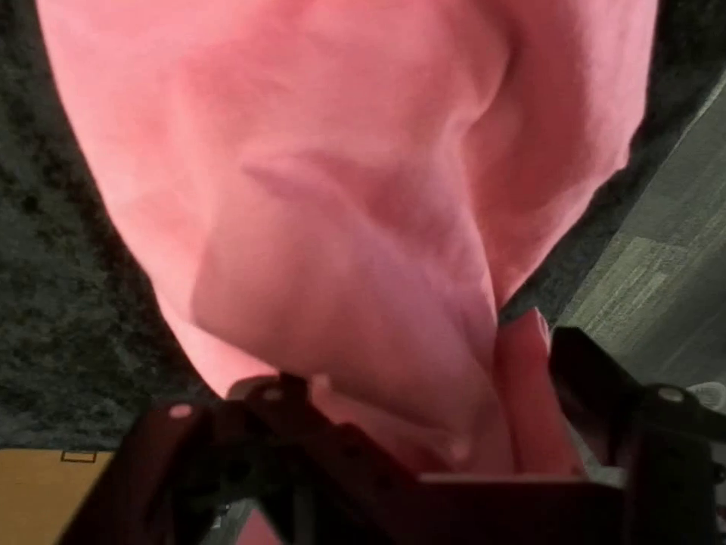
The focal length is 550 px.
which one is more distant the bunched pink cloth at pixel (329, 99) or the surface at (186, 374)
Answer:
The surface at (186, 374)
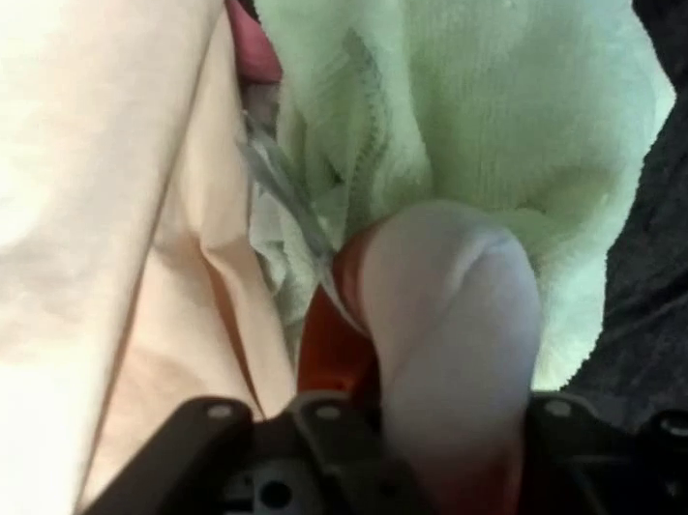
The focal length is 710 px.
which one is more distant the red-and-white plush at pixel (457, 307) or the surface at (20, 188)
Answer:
The surface at (20, 188)
